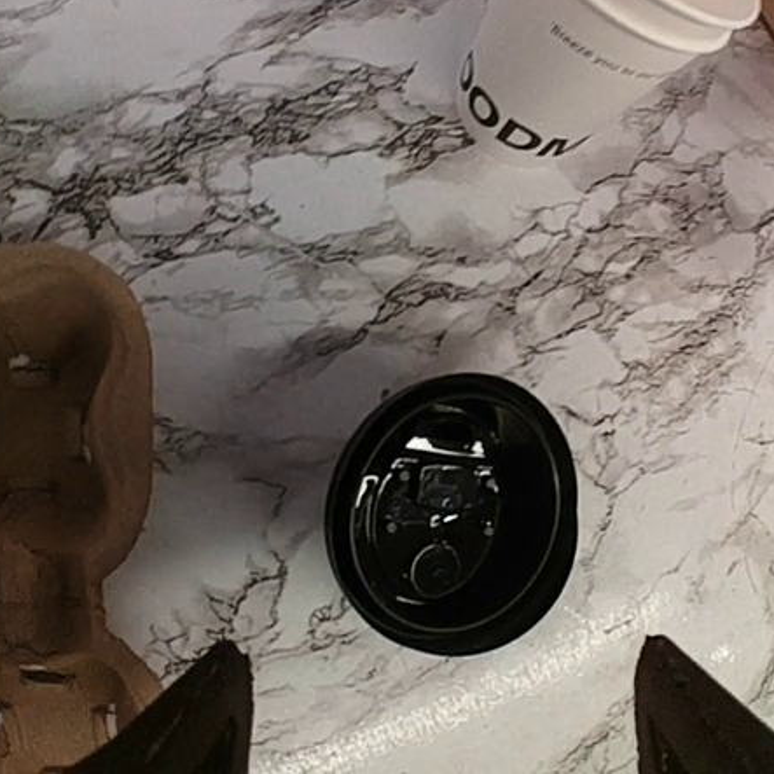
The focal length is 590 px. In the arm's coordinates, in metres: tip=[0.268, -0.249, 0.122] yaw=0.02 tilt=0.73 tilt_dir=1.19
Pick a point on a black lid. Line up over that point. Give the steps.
Black lid: at (449, 525)
Spot straight below the gripper: (358, 604)
Offset right in the image ≈ 0.034 m
Offset up in the image ≈ 0.023 m
Image right, in the arm's axes = (cos(yaw), sin(yaw)) = (cos(0.02), sin(0.02)) = (1.000, 0.020)
Image up, in the arm's axes = (-sin(yaw), cos(yaw)) = (-0.020, 1.000)
Move = offset right × image right + offset up × image up = 0.034 × (1.000, 0.020) + 0.023 × (-0.020, 1.000) = (0.034, 0.024) m
New position = tip + move = (0.268, -0.249) + (0.034, 0.024) = (0.302, -0.225) m
Length of the move = √(0.034² + 0.024²) = 0.042 m
Lined up before the move (within 0.02 m)? 0.042 ≥ 0.02, so no
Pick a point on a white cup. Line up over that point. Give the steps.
White cup: at (593, 18)
Spot straight below the gripper: (358, 604)
Offset right in the image ≈ 0.057 m
Offset up in the image ≈ 0.174 m
Image right, in the arm's axes = (cos(yaw), sin(yaw)) = (cos(0.02), sin(0.02)) = (1.000, 0.020)
Image up, in the arm's axes = (-sin(yaw), cos(yaw)) = (-0.020, 1.000)
Move = offset right × image right + offset up × image up = 0.057 × (1.000, 0.020) + 0.174 × (-0.020, 1.000) = (0.054, 0.175) m
New position = tip + move = (0.268, -0.249) + (0.054, 0.175) = (0.322, -0.074) m
Length of the move = √(0.054² + 0.175²) = 0.183 m
Lined up before the move (within 0.02 m)? 0.183 ≥ 0.02, so no
